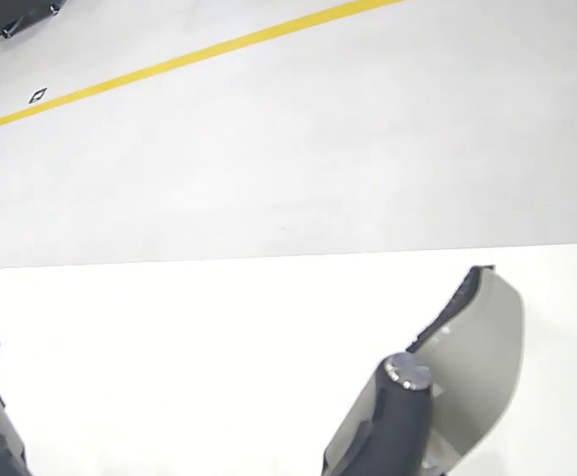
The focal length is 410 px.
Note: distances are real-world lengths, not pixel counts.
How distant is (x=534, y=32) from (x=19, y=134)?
2241 mm

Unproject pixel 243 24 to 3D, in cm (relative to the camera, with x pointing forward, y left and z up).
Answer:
(187.5, 20.9, 101.6)

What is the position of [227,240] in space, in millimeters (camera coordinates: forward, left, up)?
(1196, 183, 0)

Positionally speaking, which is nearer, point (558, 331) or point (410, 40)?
point (558, 331)

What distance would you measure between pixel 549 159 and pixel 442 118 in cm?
29.5

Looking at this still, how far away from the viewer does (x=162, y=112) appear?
1662 millimetres

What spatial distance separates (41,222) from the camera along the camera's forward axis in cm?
145.1

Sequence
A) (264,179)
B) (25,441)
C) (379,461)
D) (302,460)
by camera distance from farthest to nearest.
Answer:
1. (264,179)
2. (25,441)
3. (302,460)
4. (379,461)

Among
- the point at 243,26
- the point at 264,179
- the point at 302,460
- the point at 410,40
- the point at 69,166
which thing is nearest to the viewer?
the point at 302,460

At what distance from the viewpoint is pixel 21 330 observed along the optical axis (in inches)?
16.05

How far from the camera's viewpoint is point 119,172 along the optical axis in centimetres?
150.4

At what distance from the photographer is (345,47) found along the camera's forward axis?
155.5 centimetres

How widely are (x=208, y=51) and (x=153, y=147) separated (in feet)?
1.98

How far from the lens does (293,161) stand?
1.31m

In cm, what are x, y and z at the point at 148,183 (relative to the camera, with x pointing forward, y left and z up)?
(143.3, 51.6, 21.4)

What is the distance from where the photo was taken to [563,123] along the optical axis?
1.10 meters

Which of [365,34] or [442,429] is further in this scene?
[365,34]

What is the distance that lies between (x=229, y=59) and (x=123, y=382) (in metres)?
1.69

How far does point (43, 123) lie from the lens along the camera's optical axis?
1.90 meters

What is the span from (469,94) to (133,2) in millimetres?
2189

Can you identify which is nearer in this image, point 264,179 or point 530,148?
point 530,148

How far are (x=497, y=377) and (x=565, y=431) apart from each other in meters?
0.22

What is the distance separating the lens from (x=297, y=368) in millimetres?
313
